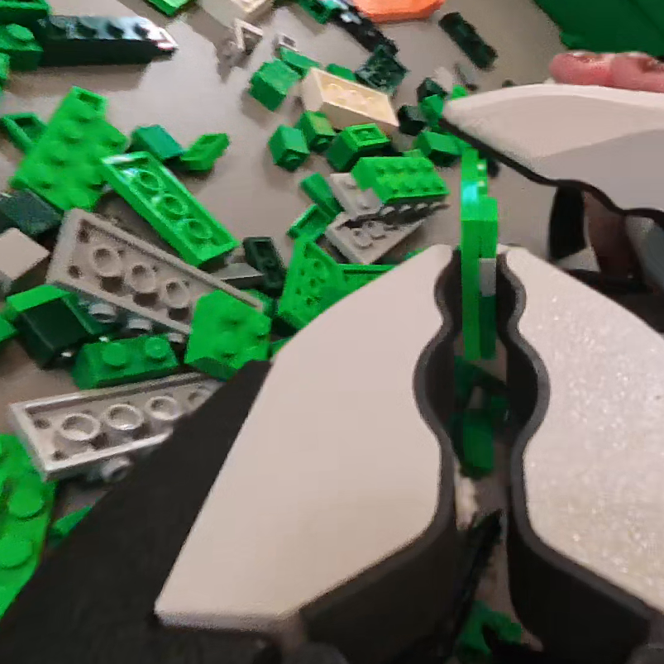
Determine whether point x=402, y=617 or point x=384, y=362 is closer to the camera. Point x=402, y=617 sits closer.
Which object lies further away from the lens, the thin green plate assembly near x=475, y=221 or point x=312, y=570? The thin green plate assembly near x=475, y=221 lies farther out.
Can you tell how far point x=465, y=348 is from the camera? Maybe 136 millimetres.
Report the depth value at point x=430, y=259. Somewhere near 119 millimetres.
Are the camera and point x=155, y=260 separated by more than 400 millimetres? No
Distance between point x=384, y=362 and the thin green plate assembly near x=475, y=221 please Just about 35 millimetres.
